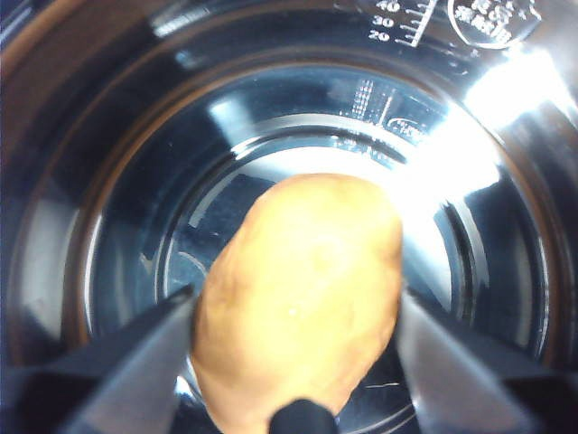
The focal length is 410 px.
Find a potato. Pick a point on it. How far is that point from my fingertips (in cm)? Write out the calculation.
Where the fingertips would meet: pixel (295, 294), depth ≈ 13.4 cm
Potato: pixel (295, 314), depth ≈ 10.4 cm
Ahead = object depth − fingertip depth = 10.4 − 13.4 = -3.0 cm
Right of the fingertips ≈ 0.0 cm
Down from the fingertips ≈ -0.1 cm
Straight-line distance = √(ahead² + right² + down²) = √((-3.0)² + 0.0² + (-0.1)²) = 3.0 cm
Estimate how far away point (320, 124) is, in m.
0.185
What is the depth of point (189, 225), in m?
0.184
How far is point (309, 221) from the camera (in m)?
0.110
